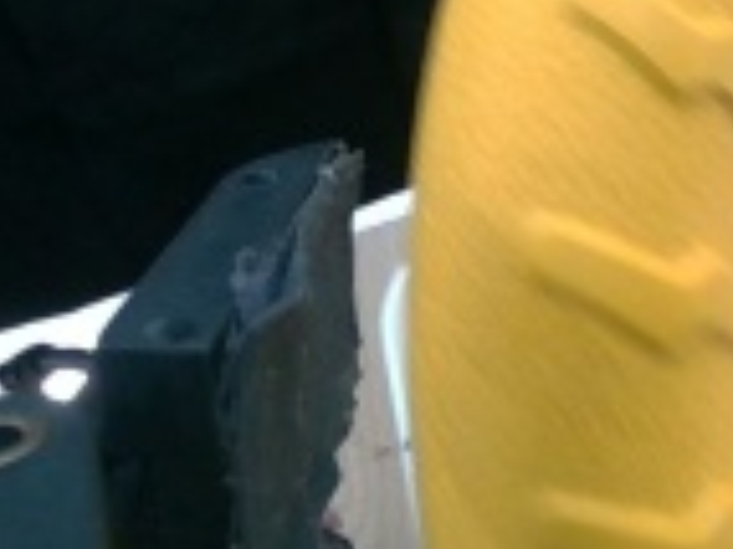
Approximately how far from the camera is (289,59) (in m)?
1.315

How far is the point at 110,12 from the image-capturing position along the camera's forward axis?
123.8cm

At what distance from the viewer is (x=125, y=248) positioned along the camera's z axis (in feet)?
4.653

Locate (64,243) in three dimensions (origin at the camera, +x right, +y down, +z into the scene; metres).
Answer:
(-0.350, -0.040, 1.404)

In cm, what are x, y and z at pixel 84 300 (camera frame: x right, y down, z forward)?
(-33.7, 2.7, 145.9)

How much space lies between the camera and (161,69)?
128.8cm

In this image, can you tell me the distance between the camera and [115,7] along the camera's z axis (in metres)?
1.238

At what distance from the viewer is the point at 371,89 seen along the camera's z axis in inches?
53.56

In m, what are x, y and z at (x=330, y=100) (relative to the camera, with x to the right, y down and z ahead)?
(-0.040, -0.210, 1.356)

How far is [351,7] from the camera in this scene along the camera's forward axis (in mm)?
1298

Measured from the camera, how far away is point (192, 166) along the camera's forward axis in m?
1.365

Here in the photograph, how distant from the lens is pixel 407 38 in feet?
4.387

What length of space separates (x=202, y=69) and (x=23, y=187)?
24.5 cm
